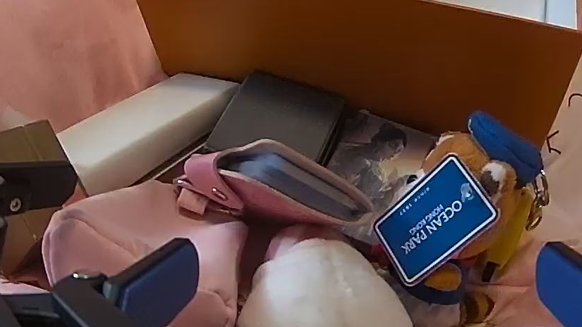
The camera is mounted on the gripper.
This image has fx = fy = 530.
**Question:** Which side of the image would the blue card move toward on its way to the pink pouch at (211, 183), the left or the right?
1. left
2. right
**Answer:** 1

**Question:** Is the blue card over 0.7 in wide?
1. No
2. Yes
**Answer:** 2

